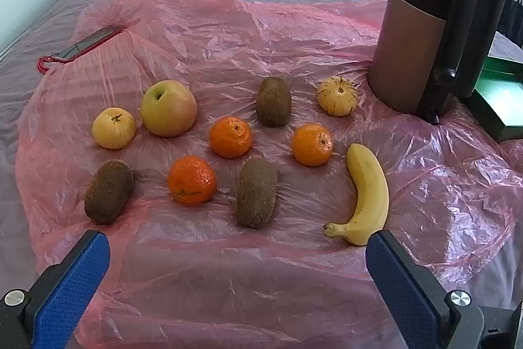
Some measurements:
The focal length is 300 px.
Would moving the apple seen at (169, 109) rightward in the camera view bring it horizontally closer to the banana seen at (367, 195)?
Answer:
Yes
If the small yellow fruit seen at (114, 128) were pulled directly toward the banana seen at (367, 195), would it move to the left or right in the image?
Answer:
Right
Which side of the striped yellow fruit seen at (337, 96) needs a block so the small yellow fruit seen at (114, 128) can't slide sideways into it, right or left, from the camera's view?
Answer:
Left
